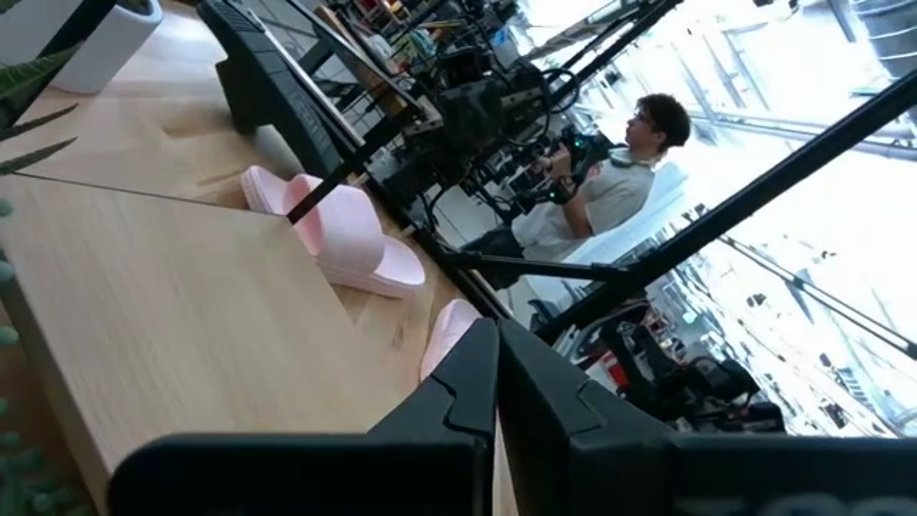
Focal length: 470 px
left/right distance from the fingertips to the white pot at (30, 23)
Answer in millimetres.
left by 277 millimetres
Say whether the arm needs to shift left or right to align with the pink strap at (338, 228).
left
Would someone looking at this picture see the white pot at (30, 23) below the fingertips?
no
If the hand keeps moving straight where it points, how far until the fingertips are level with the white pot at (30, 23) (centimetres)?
approx. 22.0 centimetres
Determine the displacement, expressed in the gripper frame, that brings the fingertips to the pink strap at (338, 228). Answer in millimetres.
left by 128 millimetres; down by 65 millimetres; forward by 327 millimetres
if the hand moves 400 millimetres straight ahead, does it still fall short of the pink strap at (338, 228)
no
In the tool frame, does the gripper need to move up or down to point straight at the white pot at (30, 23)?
up
